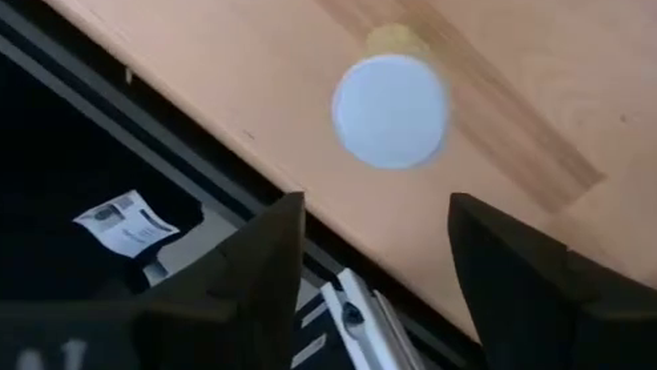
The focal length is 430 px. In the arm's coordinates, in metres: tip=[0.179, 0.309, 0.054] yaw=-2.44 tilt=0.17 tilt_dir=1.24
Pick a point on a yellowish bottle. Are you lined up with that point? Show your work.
Yellowish bottle: pixel (393, 109)
Where the gripper would land: (392, 112)
Offset right in the image ≈ 0.001 m
Offset up in the image ≈ 0.028 m
Image right, in the arm's axes = (cos(yaw), sin(yaw)) = (cos(-2.44), sin(-2.44)) = (-0.764, -0.645)
Image up, in the arm's axes = (-sin(yaw), cos(yaw)) = (0.645, -0.764)
Move = offset right × image right + offset up × image up = 0.001 × (-0.764, -0.645) + 0.028 × (0.645, -0.764) = (0.017, -0.022) m
New position = tip + move = (0.179, 0.309) + (0.017, -0.022) = (0.196, 0.287) m
Distance to move = √(0.017² + (-0.022)²) = 0.028 m
Lined up (within 0.02 m)? 0.028 ≥ 0.02, so no
